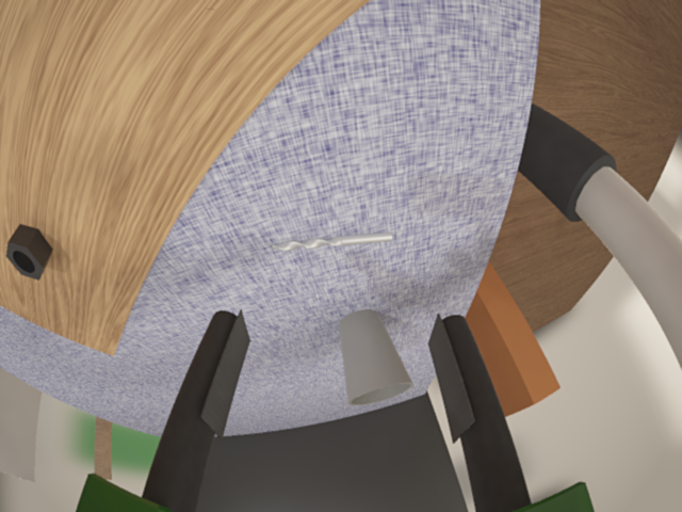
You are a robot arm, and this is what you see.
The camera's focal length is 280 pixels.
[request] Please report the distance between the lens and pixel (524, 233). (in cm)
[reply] 172.4 centimeters
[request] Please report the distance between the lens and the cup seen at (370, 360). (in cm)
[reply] 24.2 centimeters
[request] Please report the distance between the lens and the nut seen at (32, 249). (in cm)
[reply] 11.1 centimeters
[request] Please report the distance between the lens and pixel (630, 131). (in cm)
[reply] 115.3 centimeters
